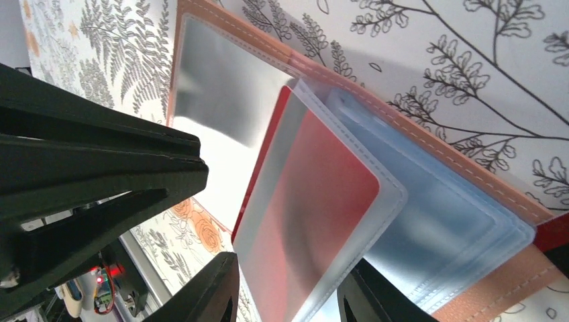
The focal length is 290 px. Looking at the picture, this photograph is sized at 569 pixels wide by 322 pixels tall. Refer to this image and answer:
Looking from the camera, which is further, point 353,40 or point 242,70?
point 242,70

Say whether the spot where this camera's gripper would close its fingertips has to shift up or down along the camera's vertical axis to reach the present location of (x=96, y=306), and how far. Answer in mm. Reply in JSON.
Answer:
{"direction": "down", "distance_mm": 130}

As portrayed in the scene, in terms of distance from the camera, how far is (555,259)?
7.4 centimetres

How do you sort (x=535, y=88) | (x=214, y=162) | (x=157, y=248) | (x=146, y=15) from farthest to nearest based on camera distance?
(x=157, y=248) > (x=146, y=15) > (x=214, y=162) > (x=535, y=88)

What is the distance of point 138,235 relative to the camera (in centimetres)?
28.7

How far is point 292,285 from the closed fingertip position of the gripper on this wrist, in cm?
0.9

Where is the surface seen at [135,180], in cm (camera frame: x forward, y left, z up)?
(8.7, 4.6, -0.5)

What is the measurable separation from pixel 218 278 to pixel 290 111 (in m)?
0.055

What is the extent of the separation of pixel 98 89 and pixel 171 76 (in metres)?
0.135

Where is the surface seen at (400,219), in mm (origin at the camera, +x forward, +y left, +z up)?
(89, -36, -17)

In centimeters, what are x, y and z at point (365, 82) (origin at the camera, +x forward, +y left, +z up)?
(9.6, -2.7, 2.7)

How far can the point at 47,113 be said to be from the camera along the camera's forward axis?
0.265ft

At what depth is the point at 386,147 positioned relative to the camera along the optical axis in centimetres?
8.3

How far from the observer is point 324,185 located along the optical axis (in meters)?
0.083

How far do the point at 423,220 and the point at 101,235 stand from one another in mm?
106

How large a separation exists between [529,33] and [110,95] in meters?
0.270

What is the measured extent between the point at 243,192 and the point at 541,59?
0.361 ft

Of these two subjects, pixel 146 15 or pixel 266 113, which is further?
pixel 146 15

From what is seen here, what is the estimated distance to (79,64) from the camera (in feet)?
0.883

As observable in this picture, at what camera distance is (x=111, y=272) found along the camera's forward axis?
0.334 metres

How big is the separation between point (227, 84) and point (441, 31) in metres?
0.085

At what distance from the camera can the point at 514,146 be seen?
7.5 centimetres

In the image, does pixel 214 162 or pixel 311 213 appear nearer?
pixel 311 213

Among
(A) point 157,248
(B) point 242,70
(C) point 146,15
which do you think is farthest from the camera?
(A) point 157,248

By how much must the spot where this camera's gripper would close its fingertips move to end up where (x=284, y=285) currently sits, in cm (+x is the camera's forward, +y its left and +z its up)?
(0.8, 0.2, -1.0)

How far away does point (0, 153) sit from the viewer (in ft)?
0.212

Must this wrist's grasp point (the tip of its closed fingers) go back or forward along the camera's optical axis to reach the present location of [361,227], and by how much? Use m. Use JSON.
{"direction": "back", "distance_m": 0.022}
